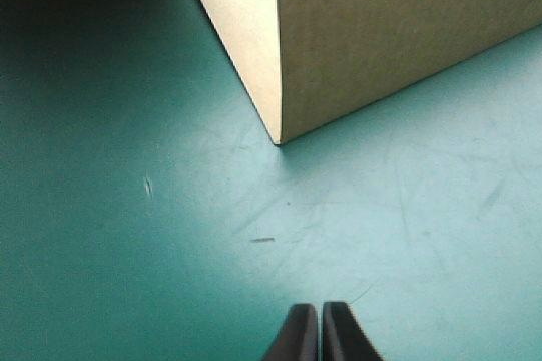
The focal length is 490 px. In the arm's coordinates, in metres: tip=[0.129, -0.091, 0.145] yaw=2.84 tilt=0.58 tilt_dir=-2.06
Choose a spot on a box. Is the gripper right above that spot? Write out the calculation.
Box: pixel (315, 55)
Where the gripper would land: (300, 329)
Offset right in the picture ~ 0.002 m
Offset up in the picture ~ 0.083 m
Picture right, in the arm's axes = (cos(yaw), sin(yaw)) = (cos(2.84), sin(2.84)) = (-0.955, 0.297)
Picture up, in the arm's axes = (-sin(yaw), cos(yaw)) = (-0.297, -0.955)
Move = offset right * picture right + offset up * picture up = 0.002 * (-0.955, 0.297) + 0.083 * (-0.297, -0.955) = (-0.027, -0.079) m
Goal = tip + move = (0.129, -0.091) + (-0.027, -0.079) = (0.102, -0.170) m
Length of the move = sqrt((-0.027)**2 + (-0.079)**2) = 0.083 m
Lined up (within 0.02 m)? 0.083 >= 0.02, so no
